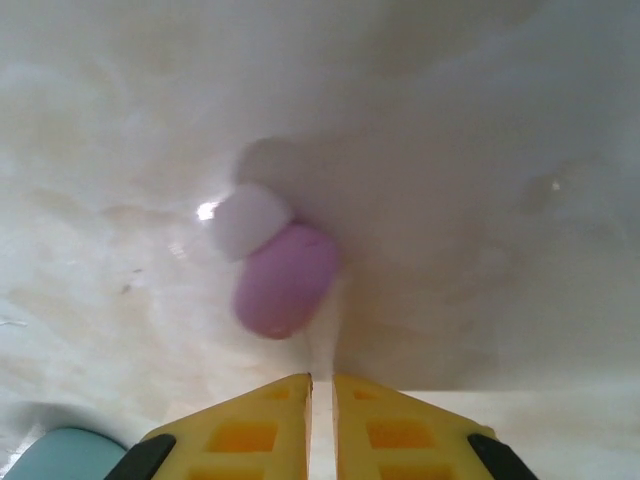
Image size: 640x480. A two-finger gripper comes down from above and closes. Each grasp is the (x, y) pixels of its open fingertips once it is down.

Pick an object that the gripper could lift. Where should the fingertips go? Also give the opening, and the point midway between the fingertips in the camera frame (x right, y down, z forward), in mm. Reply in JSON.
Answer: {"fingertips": [[210, 207], [357, 331]], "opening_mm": 36, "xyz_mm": [-5, 6, 70]}

